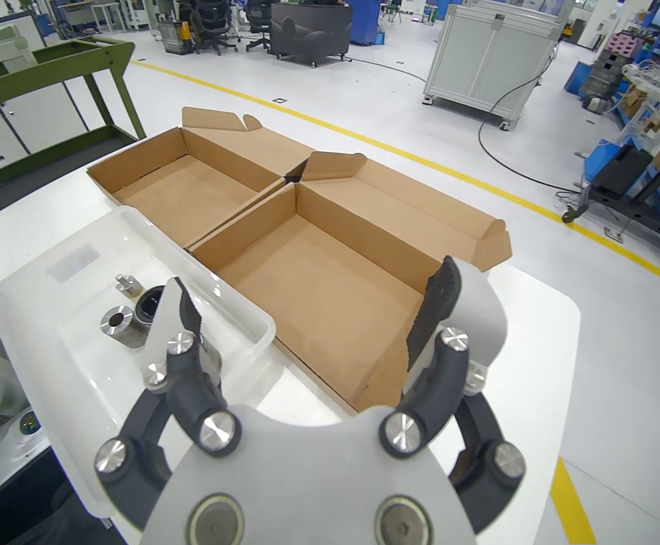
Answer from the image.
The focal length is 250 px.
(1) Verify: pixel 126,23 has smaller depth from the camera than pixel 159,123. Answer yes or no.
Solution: no
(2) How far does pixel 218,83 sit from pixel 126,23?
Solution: I'd say 12.2 feet.
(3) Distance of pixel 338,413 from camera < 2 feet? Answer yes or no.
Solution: yes
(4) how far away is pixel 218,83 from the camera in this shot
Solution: That's 8.4 feet.
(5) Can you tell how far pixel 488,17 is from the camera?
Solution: Pixel 488,17 sits about 5.9 feet away.
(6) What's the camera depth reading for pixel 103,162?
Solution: Around 1.5 feet.
